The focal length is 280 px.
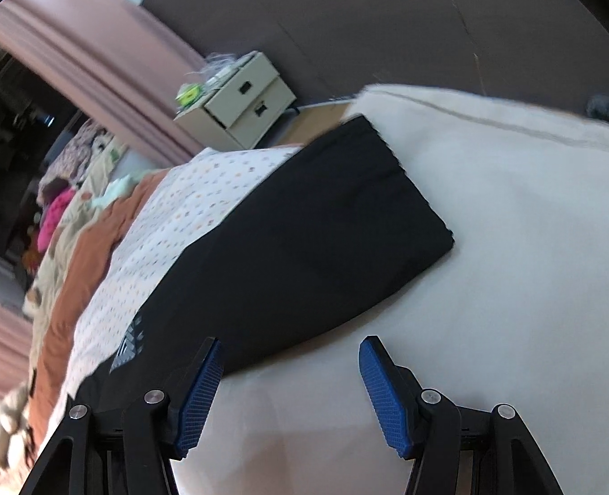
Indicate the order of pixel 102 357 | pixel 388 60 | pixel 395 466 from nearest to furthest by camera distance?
pixel 395 466
pixel 102 357
pixel 388 60

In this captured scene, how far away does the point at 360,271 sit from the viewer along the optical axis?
12.9cm

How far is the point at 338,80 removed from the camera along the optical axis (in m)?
1.050

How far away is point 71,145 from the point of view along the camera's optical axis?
43.40 inches

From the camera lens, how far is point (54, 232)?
1060 millimetres

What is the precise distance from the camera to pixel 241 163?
0.354m

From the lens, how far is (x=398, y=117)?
0.550 ft

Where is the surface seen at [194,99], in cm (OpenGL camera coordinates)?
(-49.1, 69.3, -107.5)

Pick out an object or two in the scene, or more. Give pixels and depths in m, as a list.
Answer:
- cream pillow [510, 255]: 0.101 m

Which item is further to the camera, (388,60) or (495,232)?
(388,60)

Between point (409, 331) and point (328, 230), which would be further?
point (328, 230)

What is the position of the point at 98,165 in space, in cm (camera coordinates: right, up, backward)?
(-108.7, 46.8, -113.5)

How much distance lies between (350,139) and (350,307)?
10.6 centimetres

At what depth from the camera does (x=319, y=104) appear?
4.120ft

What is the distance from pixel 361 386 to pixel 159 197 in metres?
0.572

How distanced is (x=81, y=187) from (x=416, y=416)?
163.9cm

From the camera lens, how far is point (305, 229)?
153mm

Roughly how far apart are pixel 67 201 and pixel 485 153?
68.34 inches
